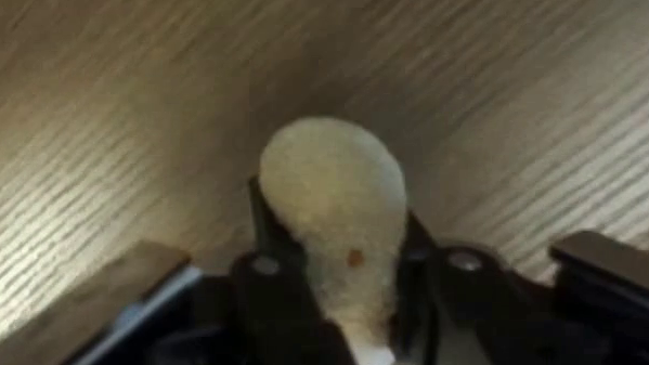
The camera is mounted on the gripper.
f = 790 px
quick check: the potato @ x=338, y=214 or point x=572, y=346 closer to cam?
Point x=572, y=346.
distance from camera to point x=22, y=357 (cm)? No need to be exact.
10 centimetres.
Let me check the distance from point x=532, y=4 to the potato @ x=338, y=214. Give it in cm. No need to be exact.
6 centimetres.
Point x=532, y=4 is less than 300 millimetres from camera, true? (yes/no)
Yes.
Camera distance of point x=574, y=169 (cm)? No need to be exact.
18 centimetres.
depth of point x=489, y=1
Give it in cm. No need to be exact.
16 centimetres.
